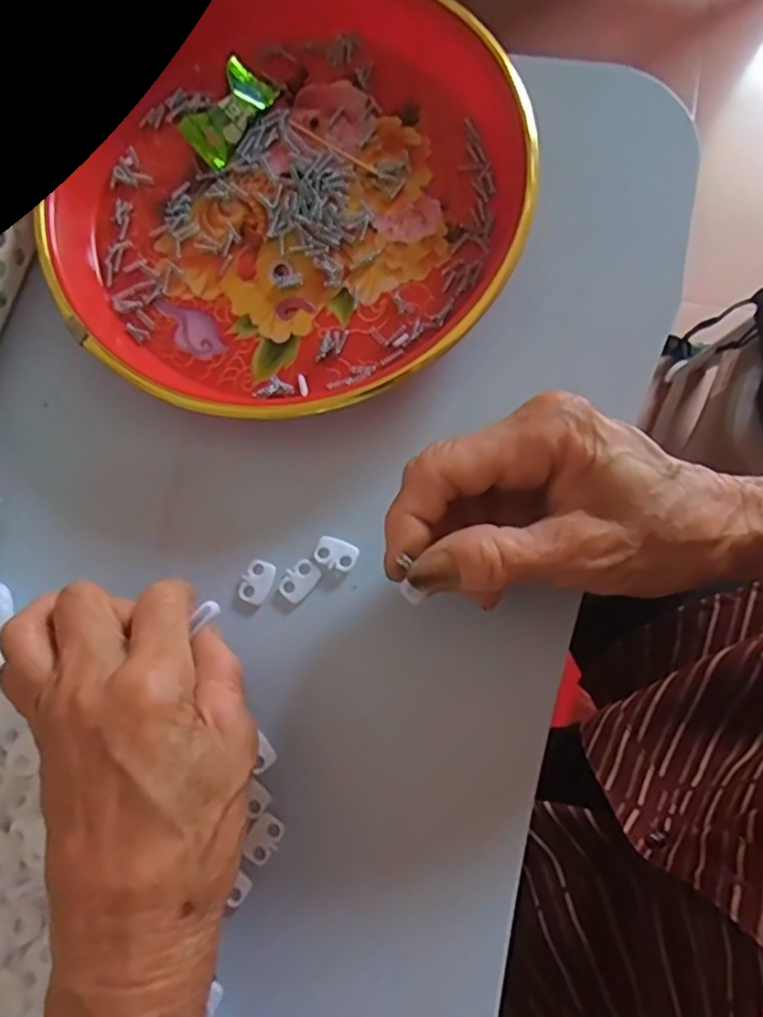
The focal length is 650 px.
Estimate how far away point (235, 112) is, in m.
0.30
